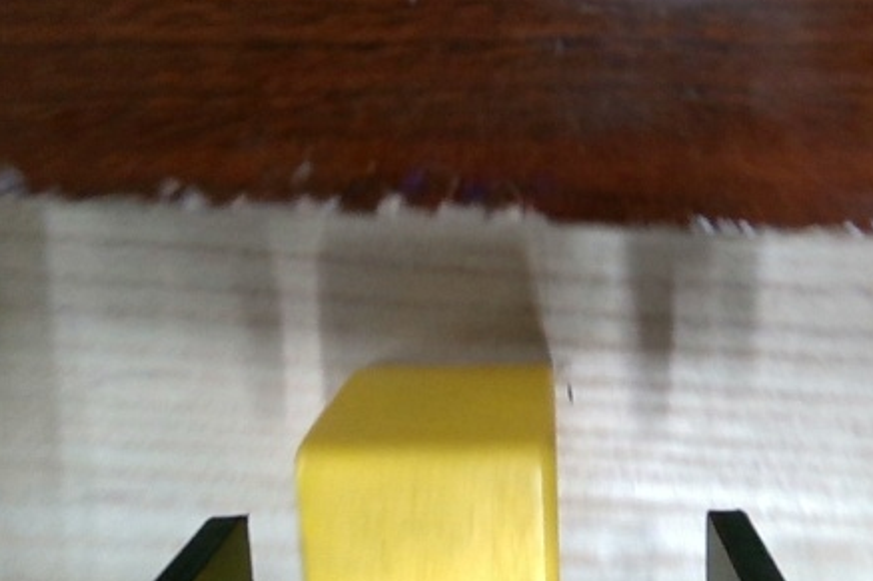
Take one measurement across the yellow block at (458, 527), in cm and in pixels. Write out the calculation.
Actual size ~ 4.7 cm
Endpoints: (299, 531), (556, 526)
Size in the image = sqrt((556 - 299)**2 + (531 - 526)**2) = 257 px
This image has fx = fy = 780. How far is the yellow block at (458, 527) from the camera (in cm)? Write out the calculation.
Distance = focal length * actual size / size in the image = 780 * 4.7 / 257 = 14.3 cm
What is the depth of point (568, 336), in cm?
19.1
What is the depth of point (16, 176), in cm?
10.6
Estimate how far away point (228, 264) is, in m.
0.190
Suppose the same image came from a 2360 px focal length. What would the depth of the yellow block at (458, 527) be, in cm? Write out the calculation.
Distance = focal length * actual size / size in the image = 2360 * 4.7 / 257 = 43.2 cm
